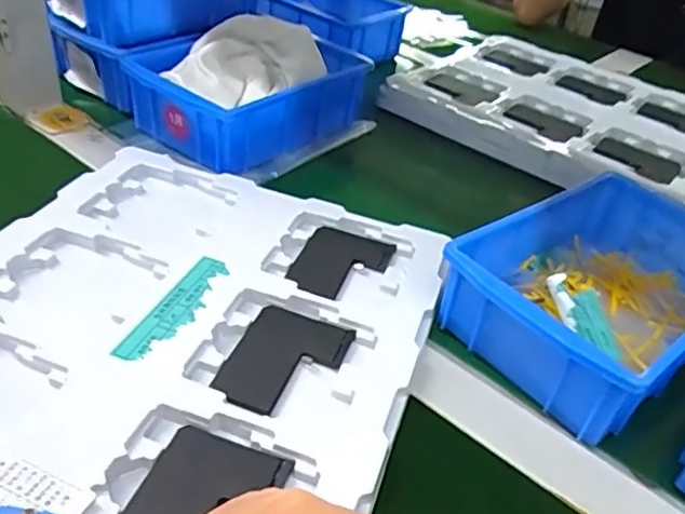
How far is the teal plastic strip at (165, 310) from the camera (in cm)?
37.4
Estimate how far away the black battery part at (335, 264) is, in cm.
43.6
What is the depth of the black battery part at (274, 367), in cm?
35.9
